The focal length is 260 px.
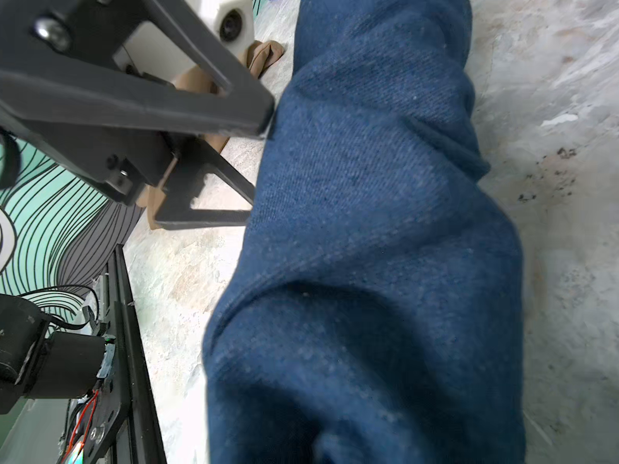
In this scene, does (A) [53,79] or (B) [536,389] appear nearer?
(A) [53,79]

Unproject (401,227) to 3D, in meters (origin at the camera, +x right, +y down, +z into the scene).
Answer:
(0.022, -0.001, 0.062)

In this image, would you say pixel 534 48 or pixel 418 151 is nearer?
pixel 418 151

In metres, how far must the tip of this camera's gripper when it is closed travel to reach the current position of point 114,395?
0.280

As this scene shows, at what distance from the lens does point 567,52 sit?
0.423 ft

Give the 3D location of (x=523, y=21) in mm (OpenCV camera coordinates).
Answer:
(121, -111, 149)

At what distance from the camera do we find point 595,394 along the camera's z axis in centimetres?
8.4

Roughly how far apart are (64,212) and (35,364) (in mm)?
321

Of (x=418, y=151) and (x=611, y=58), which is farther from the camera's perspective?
(x=611, y=58)

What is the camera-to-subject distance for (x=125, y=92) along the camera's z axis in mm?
79

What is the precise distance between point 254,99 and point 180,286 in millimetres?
259

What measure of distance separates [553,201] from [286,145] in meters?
0.111

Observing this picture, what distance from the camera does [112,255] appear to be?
1.733ft

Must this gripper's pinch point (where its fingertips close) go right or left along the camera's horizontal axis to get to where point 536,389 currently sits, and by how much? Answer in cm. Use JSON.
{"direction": "right", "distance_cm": 8.1}

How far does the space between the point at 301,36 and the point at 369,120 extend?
0.081 m

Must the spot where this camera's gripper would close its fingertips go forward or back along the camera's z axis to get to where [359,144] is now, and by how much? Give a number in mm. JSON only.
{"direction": "back", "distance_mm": 26}

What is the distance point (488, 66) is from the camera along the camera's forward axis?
0.151 metres

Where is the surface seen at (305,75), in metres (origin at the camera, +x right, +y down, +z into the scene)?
(-0.001, -0.048, 0.085)

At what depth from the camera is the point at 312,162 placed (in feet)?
0.241

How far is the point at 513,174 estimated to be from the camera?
0.397 feet

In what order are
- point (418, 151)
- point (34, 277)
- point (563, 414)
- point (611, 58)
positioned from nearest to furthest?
1. point (418, 151)
2. point (563, 414)
3. point (611, 58)
4. point (34, 277)

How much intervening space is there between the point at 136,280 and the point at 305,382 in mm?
422

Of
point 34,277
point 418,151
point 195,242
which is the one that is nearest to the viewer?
point 418,151

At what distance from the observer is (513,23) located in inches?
6.00

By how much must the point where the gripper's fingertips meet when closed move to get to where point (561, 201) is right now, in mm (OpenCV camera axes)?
(103, -61, 11)

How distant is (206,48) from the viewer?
0.289 ft

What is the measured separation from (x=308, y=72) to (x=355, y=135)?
0.031 meters
